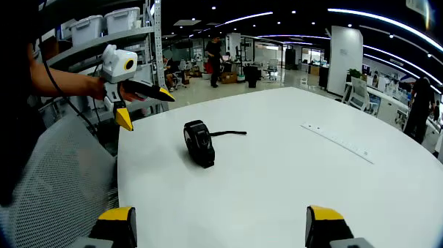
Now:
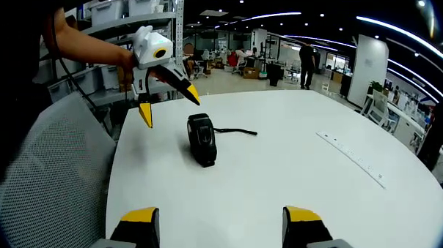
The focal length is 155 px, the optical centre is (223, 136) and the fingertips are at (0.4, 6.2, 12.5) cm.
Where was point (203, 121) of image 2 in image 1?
[199, 127]
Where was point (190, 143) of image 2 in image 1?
[188, 148]
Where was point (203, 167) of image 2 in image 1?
[204, 169]
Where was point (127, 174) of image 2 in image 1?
[131, 184]
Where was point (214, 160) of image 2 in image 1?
[213, 161]
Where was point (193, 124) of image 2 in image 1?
[191, 130]
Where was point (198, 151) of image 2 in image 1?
[197, 154]
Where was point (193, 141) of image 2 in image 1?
[192, 146]
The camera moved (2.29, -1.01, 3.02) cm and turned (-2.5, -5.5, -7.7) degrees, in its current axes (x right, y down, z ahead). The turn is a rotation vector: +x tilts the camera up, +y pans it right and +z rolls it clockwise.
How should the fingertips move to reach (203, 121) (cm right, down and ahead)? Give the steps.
Match in image 1: (199, 127)
Lens distortion: small
Without the rotation = (199, 127) rotated by (2.5, 5.5, 7.7) degrees = (216, 118)
Parallax in x = 216 - 203 = 13 px
Pixels from centre = 216 - 223 = -7 px
Depth = (focal length · move right - pixels from centre · move ahead) / parallax = (155 · 2.29 - (-7) · 3.02) / 13 = (354.95 - (-21.14)) / 13 = 376.09 / 13 = 28.9 cm
Right of the camera = (x - centre x) · depth / focal length = (203 - 223) · 28.9 / 155 = -3.7 cm
Down from the camera = (y - centre y) · depth / focal length = (121 - 136) · 28.9 / 155 = -2.8 cm
Offset = (right, down, depth) - fingertips = (-3.7, -2.8, 28.9) - (0.4, 6.2, 12.5) = (-4.1, -9.0, 16.4) cm
Between the fingers? no
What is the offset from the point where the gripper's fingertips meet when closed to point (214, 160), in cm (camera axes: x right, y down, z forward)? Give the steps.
Match in image 1: (213, 161)
Lens distortion: small
Without the rotation = (213, 161) rotated by (2.5, 5.5, 7.7) degrees = (225, 154)
Parallax in x = 225 - 214 = 11 px
Pixels from centre = 225 - 223 = 2 px
Depth = (focal length · move right - pixels from centre · move ahead) / parallax = (155 · 2.29 - 2 · 3.02) / 11 = (354.95 - 6.04) / 11 = 348.91 / 11 = 31.7 cm
Right of the camera = (x - centre x) · depth / focal length = (214 - 223) · 31.7 / 155 = -1.8 cm
Down from the camera = (y - centre y) · depth / focal length = (160 - 136) · 31.7 / 155 = 4.9 cm
Offset = (right, down, depth) - fingertips = (-1.8, 4.9, 31.7) - (0.4, 6.2, 12.5) = (-2.2, -1.3, 19.2) cm
Between the fingers? no
